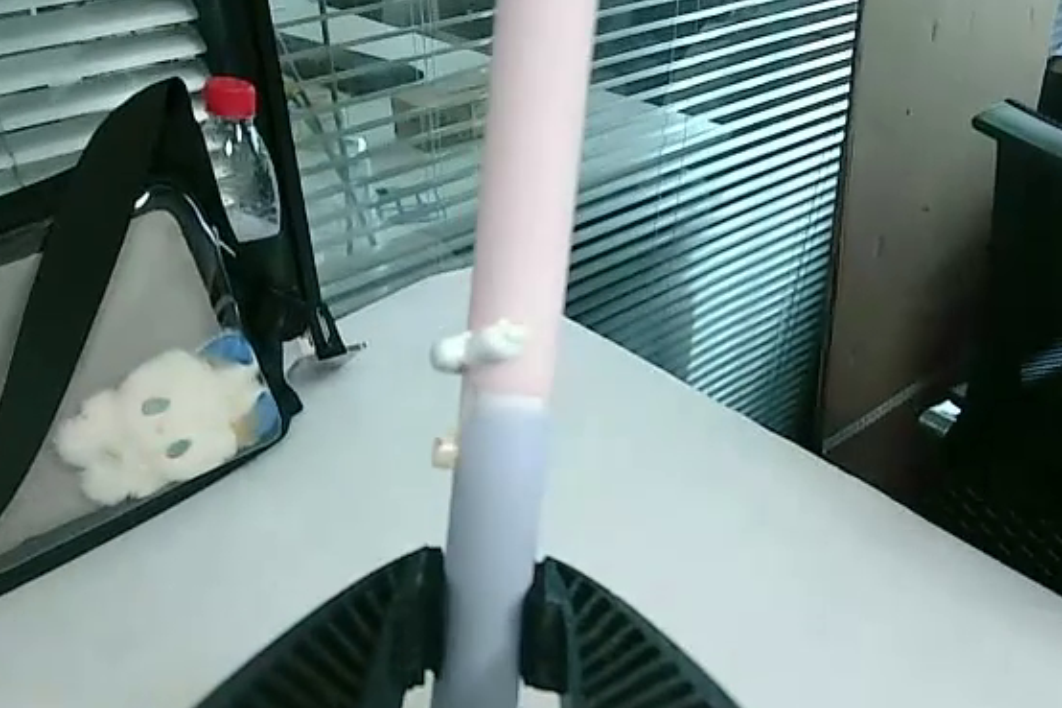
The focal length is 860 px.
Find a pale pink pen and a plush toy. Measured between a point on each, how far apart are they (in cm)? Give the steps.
Pale pink pen: pixel (541, 177), depth ≈ 12.4 cm
Plush toy: pixel (175, 419), depth ≈ 56.5 cm
Difference in the image plane ≈ 22.6 cm
Depth difference = 56.5 − 12.4 = 44.1 cm
Distance = √(difference in the image plane² + depth difference²) = √(22.6² + 44.1²) = 49.6 cm
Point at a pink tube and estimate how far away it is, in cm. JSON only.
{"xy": [537, 52], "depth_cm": 12.0}
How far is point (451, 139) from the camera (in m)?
0.88
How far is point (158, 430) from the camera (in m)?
0.56
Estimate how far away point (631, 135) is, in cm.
98.7
